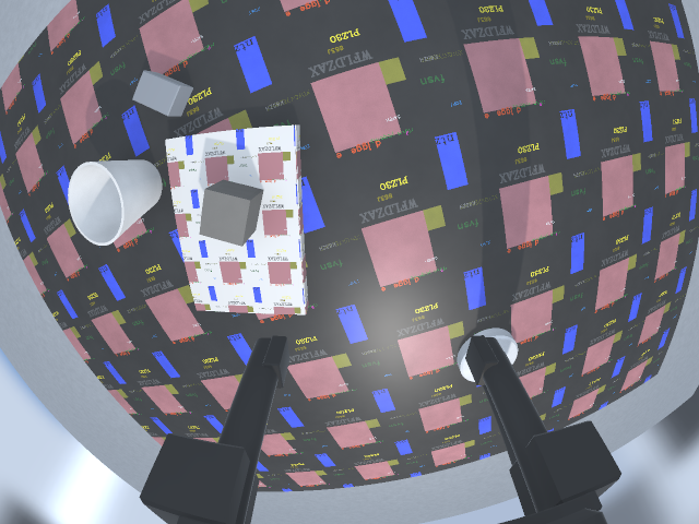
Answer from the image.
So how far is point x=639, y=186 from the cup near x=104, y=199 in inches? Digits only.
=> 27.2
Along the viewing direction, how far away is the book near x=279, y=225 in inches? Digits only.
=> 11.9
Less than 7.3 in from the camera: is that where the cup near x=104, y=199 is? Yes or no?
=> no
